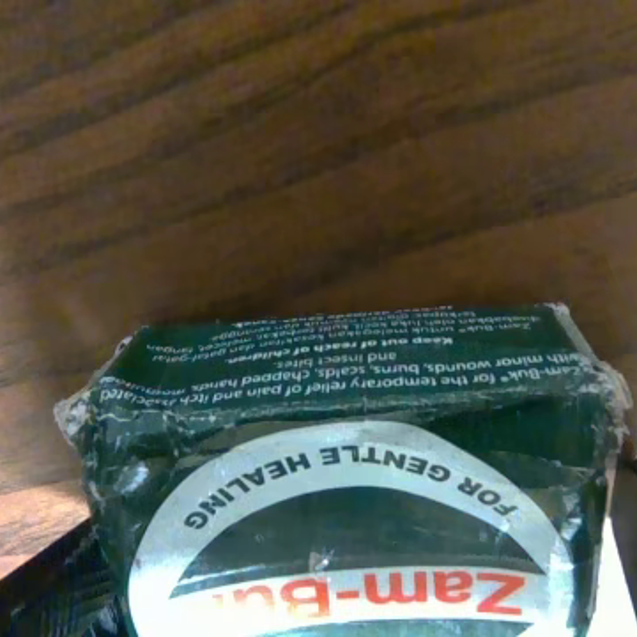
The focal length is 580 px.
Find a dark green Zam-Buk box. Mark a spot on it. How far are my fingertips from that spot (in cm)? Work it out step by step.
Where the fingertips would meet: pixel (372, 527), depth ≈ 9.5 cm
Dark green Zam-Buk box: pixel (345, 462), depth ≈ 6.4 cm
Ahead = object depth - fingertip depth = 6.4 - 9.5 = -3.1 cm
Right of the fingertips ≈ -0.3 cm
Down from the fingertips ≈ -1.8 cm
Total distance = √(ahead² + right² + down²) = √((-3.1)² + (-0.3)² + (-1.8)²) = 3.6 cm
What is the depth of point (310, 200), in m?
0.08
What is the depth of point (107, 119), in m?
0.07
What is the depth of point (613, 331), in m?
0.09
